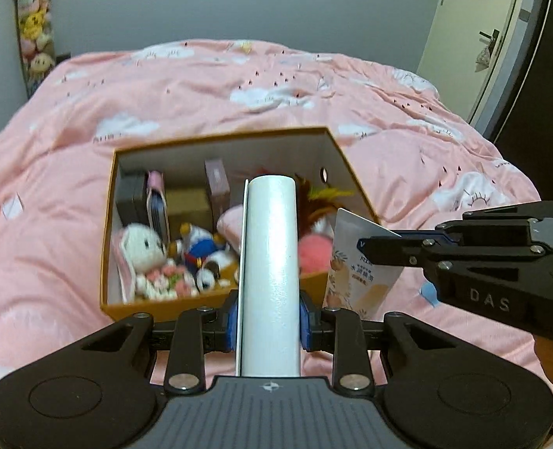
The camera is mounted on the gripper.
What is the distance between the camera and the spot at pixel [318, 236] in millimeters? 349mm
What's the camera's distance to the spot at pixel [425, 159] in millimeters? 512mm
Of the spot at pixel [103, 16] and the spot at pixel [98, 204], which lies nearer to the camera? The spot at pixel [98, 204]
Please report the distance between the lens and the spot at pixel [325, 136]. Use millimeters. 406mm
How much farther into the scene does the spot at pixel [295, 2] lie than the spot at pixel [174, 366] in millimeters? 1633mm
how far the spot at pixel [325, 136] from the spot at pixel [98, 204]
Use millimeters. 338mm
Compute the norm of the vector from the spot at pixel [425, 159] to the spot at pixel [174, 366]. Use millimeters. 574mm
